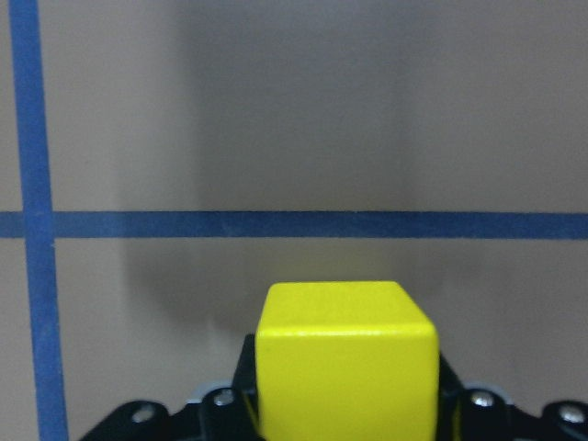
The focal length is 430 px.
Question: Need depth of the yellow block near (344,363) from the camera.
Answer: 11.8cm

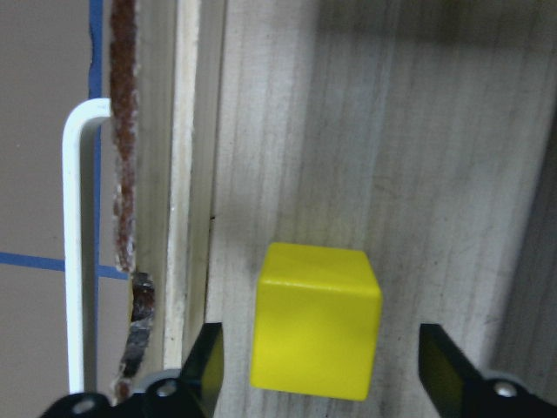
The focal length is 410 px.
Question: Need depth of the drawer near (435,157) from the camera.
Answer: 18.9cm

